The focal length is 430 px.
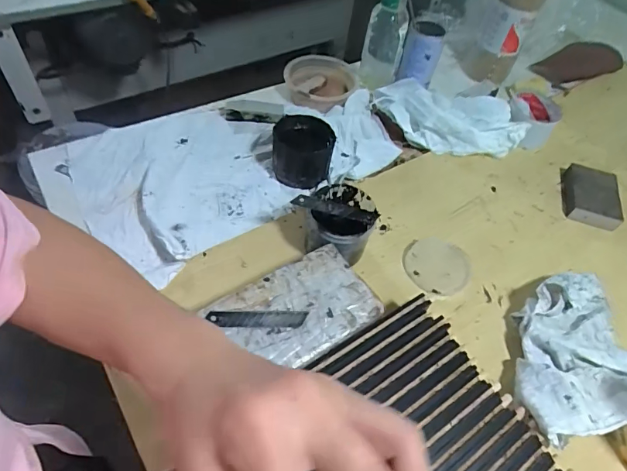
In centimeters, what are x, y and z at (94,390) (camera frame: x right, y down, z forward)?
(-52.3, 37.0, 103.5)

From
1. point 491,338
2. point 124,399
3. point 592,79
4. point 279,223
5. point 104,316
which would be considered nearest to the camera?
point 104,316

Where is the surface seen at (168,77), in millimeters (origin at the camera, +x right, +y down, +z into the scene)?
(-476, -519, 1423)

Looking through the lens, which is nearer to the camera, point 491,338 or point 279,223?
point 491,338

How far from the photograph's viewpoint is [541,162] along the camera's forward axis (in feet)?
2.346

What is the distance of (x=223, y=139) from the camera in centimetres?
67.2

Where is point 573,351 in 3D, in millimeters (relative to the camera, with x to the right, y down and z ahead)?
(280, 125, 467)

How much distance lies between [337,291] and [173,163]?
33.1 centimetres

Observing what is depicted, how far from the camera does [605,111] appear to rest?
0.829 meters

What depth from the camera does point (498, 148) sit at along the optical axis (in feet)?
2.272

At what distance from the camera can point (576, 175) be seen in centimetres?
67.1

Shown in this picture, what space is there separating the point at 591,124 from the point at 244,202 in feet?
2.150

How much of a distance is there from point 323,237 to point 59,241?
0.270 metres

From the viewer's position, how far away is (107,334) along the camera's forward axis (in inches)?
10.23

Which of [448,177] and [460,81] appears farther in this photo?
[460,81]

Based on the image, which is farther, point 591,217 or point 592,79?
point 592,79

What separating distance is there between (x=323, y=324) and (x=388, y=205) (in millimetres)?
244

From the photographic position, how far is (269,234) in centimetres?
57.1

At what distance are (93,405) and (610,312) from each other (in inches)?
41.79

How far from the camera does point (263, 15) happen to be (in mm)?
1300

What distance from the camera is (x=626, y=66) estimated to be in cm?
90.5

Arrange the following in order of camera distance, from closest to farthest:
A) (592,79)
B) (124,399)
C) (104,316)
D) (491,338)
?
(104,316) < (124,399) < (491,338) < (592,79)

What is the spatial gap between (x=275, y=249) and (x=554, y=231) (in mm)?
399
